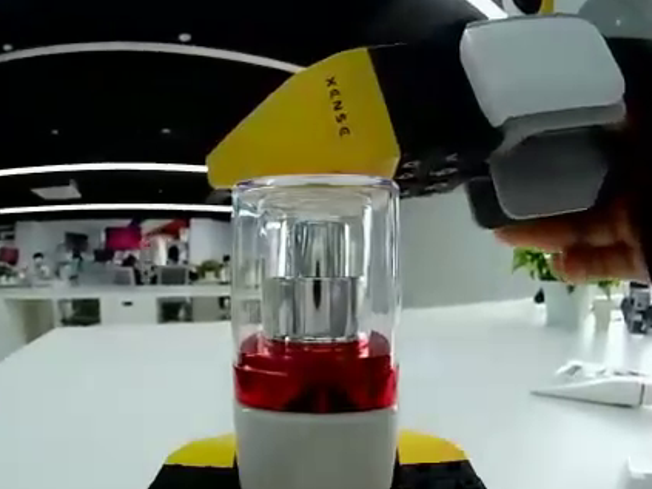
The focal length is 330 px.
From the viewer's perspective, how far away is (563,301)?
0.727 m

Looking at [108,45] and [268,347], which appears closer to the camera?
[268,347]

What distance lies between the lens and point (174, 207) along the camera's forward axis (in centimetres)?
476.2

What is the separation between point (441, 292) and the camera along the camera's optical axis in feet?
9.547

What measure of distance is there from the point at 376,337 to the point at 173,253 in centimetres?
466.9

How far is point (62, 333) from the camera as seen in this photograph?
57.3cm

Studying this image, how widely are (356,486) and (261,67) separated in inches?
120.24

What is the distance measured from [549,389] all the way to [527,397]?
0.035m

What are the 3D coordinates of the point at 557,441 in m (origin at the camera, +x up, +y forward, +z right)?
(-0.163, 0.194, 0.209)

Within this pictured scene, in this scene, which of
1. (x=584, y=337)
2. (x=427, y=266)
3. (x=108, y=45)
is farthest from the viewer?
(x=427, y=266)

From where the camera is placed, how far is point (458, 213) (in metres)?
2.798

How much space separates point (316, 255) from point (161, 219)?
5.288 meters

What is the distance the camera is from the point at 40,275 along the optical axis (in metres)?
3.321

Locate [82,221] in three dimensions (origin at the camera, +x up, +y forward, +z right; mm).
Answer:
(484, 4038, -3733)

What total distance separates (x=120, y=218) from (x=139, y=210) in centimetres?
32.9

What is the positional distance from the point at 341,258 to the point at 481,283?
279.4 centimetres

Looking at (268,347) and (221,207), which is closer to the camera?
(268,347)

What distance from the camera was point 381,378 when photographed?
0.069 metres

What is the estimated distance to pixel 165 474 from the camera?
0.066 metres

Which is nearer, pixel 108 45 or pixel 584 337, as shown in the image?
pixel 584 337

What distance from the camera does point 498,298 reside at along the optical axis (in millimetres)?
2357

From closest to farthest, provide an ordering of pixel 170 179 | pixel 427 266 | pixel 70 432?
pixel 70 432, pixel 427 266, pixel 170 179

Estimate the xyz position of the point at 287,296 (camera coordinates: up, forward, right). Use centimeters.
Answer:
(-1.1, 6.8, -0.8)
